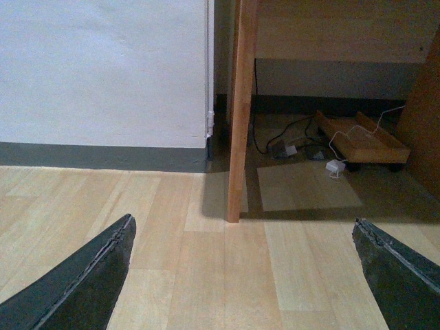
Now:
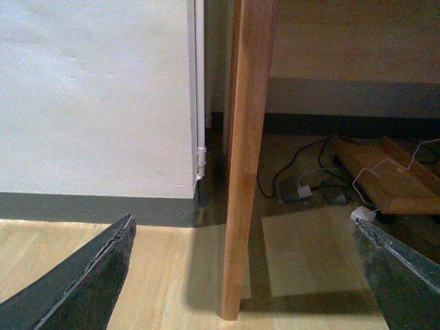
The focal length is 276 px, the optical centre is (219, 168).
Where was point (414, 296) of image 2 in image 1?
on the gripper
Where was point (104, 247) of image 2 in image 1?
on the gripper
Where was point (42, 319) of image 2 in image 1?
on the gripper
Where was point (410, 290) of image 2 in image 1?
on the gripper
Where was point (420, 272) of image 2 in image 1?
on the gripper
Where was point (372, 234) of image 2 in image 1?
on the gripper
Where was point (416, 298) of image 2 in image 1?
on the gripper
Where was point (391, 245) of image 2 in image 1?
on the gripper
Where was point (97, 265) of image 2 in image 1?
on the gripper
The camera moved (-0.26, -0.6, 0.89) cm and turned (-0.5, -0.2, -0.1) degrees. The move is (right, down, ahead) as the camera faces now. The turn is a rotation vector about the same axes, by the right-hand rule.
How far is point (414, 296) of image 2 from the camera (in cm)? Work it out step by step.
In image 1: it moves with the camera, so can't triangulate
Depth ≈ 7.4 cm
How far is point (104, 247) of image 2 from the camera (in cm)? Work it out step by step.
In image 1: it moves with the camera, so can't triangulate
Depth ≈ 8.0 cm
